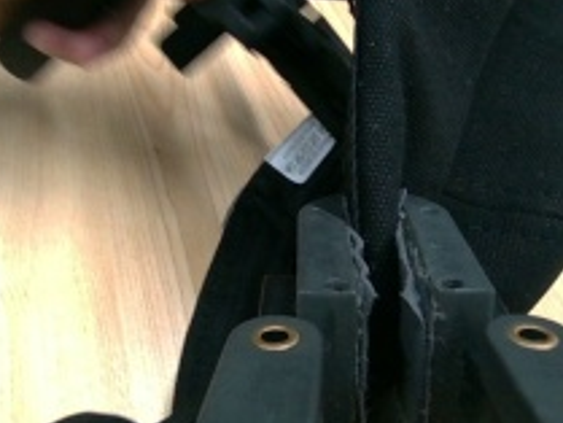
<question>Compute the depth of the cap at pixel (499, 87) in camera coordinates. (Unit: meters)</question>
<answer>around 0.141 meters</answer>
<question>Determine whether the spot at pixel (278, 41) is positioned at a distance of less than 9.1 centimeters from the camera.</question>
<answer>no</answer>
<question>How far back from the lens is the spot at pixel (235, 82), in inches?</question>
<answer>around 13.1 inches</answer>
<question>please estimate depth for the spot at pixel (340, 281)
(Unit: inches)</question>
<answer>around 3.2 inches</answer>
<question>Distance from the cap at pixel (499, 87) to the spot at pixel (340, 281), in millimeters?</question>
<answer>around 84 millimeters</answer>
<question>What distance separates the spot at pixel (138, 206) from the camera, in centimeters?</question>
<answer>around 25.4 centimeters</answer>
